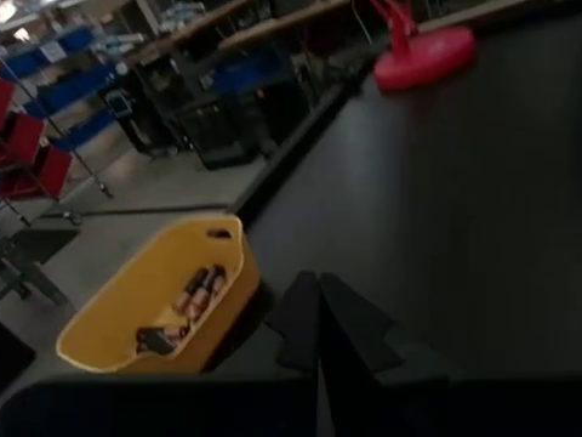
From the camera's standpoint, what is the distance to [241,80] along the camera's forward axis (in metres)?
3.331

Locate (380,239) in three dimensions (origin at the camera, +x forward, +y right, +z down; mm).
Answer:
(323, 72, 17)

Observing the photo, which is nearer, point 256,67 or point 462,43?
point 462,43

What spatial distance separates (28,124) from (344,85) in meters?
3.444

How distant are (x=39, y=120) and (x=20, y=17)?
1.991 m

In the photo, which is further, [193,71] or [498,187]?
[193,71]

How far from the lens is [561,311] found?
0.701ft

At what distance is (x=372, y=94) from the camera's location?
0.600 metres

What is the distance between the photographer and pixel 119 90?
3731mm

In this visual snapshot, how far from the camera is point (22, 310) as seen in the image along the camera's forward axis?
8.282 feet

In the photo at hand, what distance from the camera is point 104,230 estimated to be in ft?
10.129

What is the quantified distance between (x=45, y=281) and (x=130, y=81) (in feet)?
7.118

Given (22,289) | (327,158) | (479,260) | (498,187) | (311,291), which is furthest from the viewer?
(22,289)

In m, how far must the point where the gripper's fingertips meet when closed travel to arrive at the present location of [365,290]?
0.184

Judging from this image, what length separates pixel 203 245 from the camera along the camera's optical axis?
36.6 centimetres

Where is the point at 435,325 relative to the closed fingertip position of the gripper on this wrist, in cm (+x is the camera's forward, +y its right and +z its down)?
(12.8, 8.1, 4.4)

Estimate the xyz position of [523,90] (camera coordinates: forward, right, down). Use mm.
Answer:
(421, 245, -135)

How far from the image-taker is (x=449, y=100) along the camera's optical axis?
1.565 feet

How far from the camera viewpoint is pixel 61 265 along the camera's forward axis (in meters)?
2.875

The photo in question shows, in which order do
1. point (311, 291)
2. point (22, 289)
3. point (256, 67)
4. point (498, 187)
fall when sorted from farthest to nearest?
point (256, 67) > point (22, 289) > point (498, 187) > point (311, 291)

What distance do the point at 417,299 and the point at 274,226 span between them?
0.185 metres

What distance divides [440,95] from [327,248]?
282mm

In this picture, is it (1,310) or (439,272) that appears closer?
(439,272)

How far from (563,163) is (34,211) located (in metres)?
4.674

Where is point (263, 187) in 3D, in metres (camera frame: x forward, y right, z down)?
(0.477, -0.033, -0.037)

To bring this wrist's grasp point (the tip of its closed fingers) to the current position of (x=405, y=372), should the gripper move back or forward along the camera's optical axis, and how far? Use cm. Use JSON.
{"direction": "back", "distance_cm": 5.3}

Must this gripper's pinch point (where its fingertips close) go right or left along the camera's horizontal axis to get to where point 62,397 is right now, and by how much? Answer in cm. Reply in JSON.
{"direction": "left", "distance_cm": 2.6}
